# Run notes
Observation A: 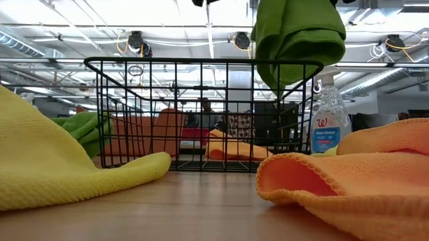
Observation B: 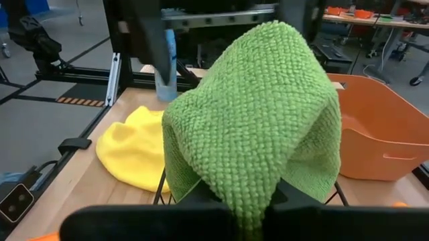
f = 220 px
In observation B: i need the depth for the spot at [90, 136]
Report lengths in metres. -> The depth is 0.48 m.
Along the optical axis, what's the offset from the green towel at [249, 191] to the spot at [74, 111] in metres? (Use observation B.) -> by 1.78 m
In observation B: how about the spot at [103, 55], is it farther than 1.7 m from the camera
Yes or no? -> Yes
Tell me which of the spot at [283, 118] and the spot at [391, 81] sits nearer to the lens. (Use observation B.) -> The spot at [283, 118], I think.
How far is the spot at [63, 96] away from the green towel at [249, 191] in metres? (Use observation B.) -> I get 2.42 m.
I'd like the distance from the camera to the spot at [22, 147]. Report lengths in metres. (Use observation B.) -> Maybe 1.48 m.
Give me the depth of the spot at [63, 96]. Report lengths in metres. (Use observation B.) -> I'd estimate 2.00 m.
